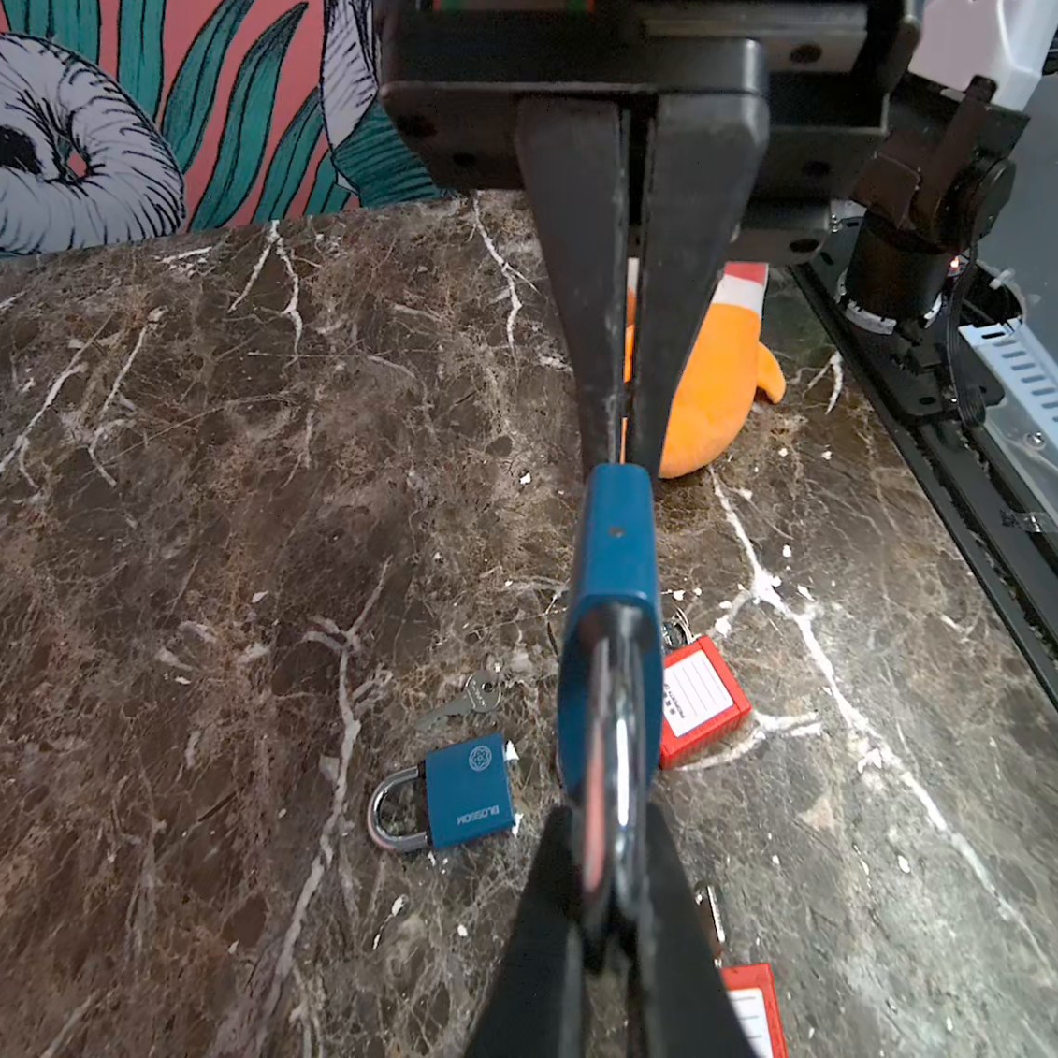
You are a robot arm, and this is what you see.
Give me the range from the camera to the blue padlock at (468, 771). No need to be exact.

28 cm

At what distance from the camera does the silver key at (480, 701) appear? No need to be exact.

31 cm

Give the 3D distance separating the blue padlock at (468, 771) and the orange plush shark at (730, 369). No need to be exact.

24 cm

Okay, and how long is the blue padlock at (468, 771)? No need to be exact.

6 cm

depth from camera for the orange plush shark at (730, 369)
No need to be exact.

36 cm

